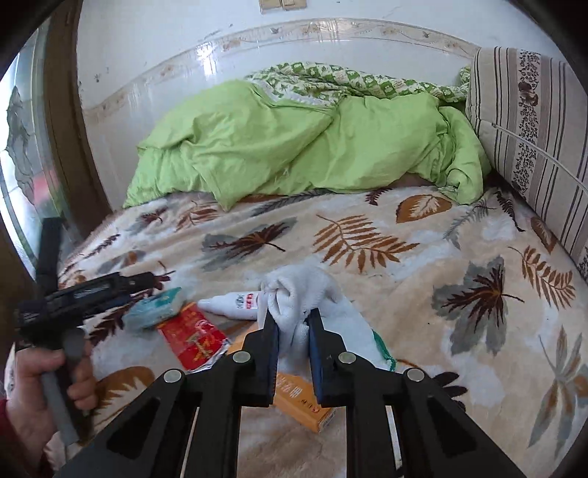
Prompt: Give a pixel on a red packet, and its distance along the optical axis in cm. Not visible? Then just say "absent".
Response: column 193, row 338, 19.7 centimeters

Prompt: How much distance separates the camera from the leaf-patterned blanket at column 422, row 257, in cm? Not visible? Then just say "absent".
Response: 25.3

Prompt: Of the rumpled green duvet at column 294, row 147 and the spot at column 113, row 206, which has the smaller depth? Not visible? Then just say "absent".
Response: rumpled green duvet at column 294, row 147

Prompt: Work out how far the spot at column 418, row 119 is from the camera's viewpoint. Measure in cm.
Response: 40.2

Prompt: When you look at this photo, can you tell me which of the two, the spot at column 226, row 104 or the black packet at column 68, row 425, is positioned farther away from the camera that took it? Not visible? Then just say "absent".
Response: absent

